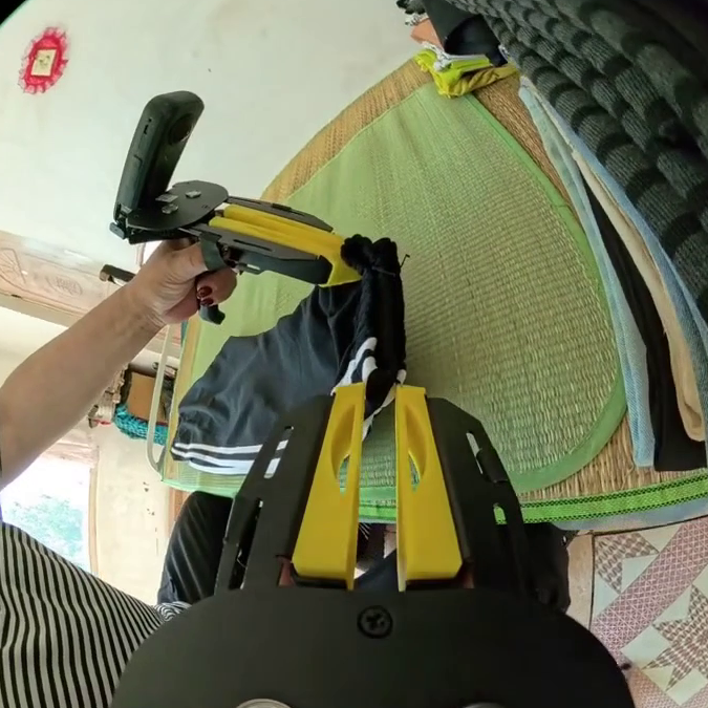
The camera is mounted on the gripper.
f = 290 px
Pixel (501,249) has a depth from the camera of 0.256 metres.
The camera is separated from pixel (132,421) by 2.183 metres.
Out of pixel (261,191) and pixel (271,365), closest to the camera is pixel (271,365).
